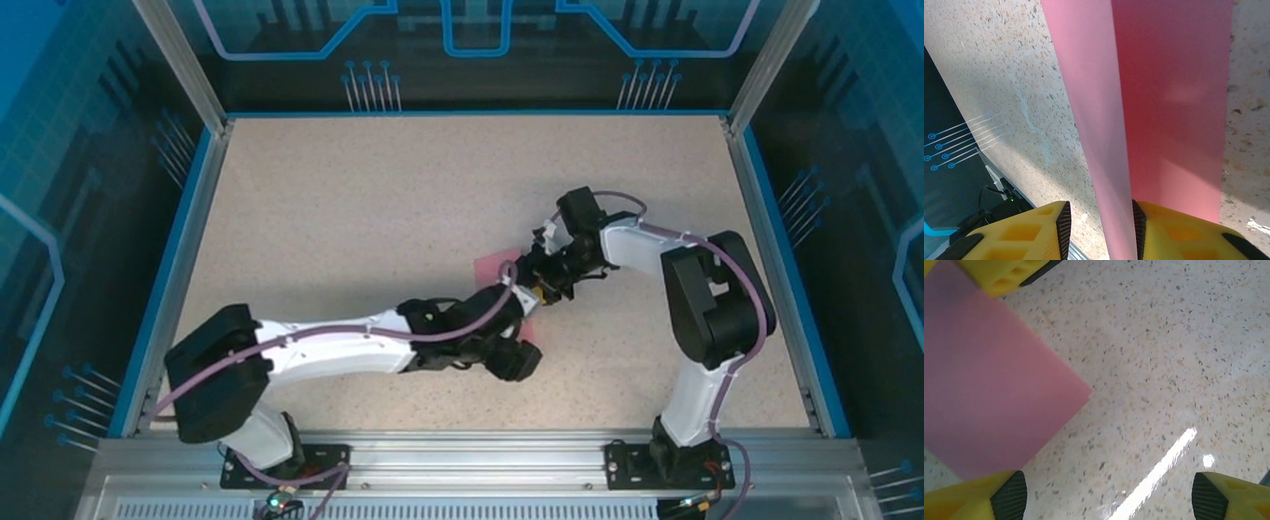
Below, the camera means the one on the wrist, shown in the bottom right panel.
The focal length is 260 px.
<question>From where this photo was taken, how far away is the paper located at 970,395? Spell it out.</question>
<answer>sixteen centimetres</answer>
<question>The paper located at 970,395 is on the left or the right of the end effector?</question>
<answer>left</answer>
